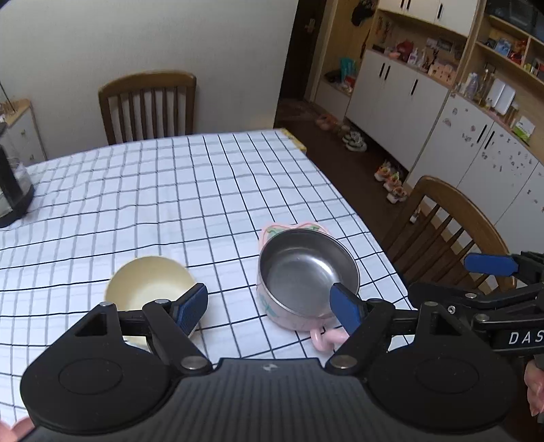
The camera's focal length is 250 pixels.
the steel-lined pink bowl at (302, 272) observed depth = 34.2 centimeters
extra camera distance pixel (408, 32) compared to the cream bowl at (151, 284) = 137.6 centimeters
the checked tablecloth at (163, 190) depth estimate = 44.9 centimeters
